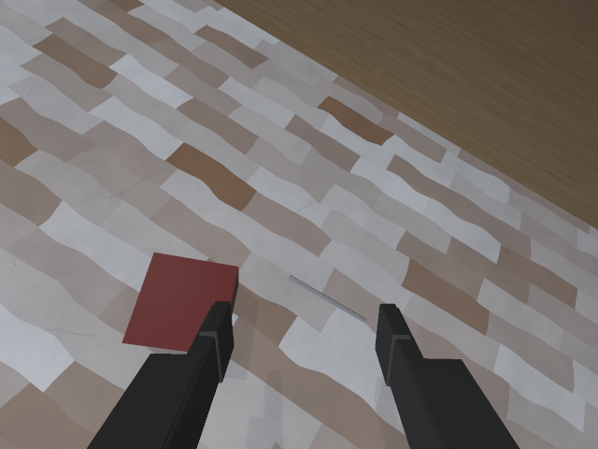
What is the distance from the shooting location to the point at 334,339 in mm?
223

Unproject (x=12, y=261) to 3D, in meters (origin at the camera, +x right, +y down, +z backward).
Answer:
(-0.201, 0.026, -0.203)

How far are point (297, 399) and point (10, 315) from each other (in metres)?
0.199

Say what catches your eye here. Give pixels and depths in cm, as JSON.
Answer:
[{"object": "cube", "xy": [178, 300], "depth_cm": 16.6}]

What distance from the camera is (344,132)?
12.23 inches

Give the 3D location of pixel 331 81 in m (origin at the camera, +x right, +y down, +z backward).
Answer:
(0.038, -0.166, -0.338)

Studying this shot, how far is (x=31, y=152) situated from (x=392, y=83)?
1.871 metres

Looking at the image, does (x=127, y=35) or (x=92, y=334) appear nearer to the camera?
(x=92, y=334)

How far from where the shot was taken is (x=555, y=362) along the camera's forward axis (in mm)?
250

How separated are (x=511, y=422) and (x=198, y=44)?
0.457 m

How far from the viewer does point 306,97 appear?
32.0cm

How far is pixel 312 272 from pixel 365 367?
8.1cm

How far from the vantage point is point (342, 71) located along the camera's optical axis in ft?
5.585

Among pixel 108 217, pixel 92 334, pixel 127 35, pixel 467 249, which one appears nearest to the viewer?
pixel 92 334

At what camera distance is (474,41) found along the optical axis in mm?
2104

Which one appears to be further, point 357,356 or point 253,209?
point 253,209

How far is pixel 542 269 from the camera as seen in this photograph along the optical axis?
0.287m

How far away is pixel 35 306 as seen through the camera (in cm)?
19.5
